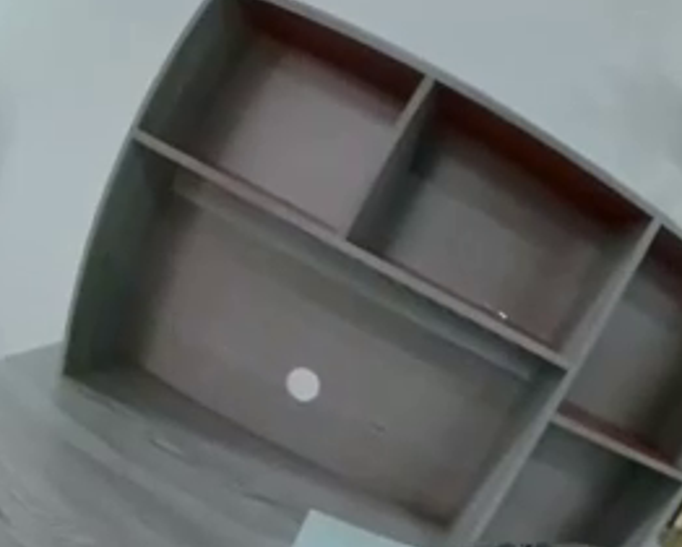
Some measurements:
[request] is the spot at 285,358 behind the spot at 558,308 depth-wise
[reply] yes
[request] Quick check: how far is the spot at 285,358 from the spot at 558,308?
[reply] 414 millimetres
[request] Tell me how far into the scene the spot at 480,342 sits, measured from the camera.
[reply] 526 millimetres
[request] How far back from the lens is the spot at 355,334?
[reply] 583 millimetres
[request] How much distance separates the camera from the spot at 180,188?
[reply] 636 millimetres
